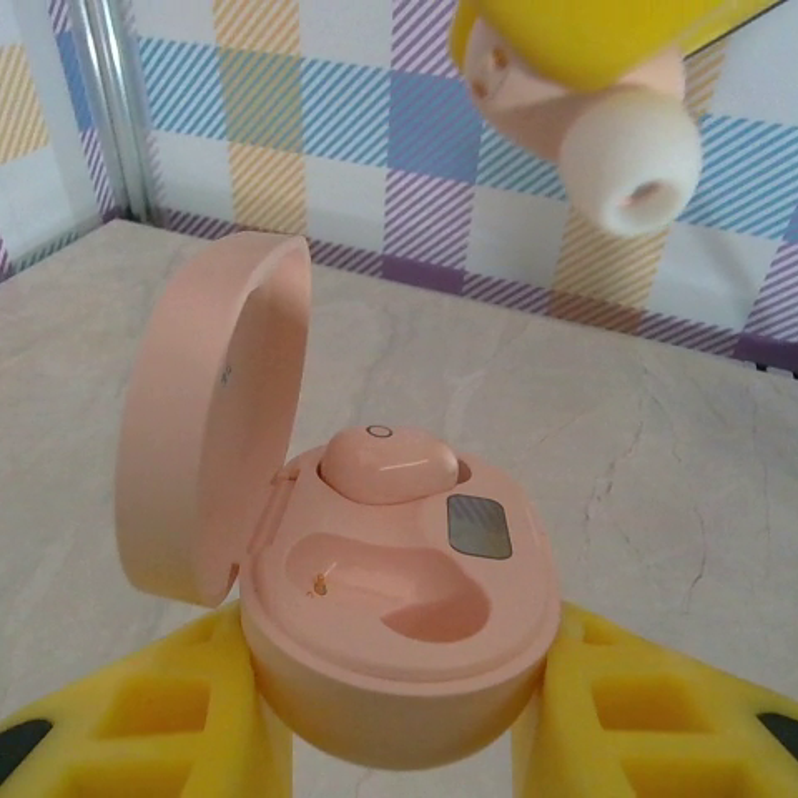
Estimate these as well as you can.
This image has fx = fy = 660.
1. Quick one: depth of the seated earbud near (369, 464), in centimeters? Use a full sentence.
The distance from the camera to the seated earbud near (369, 464) is 9.4 cm.
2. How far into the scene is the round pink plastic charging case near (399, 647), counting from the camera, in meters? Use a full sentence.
In this image, the depth of the round pink plastic charging case near (399, 647) is roughly 0.066 m.
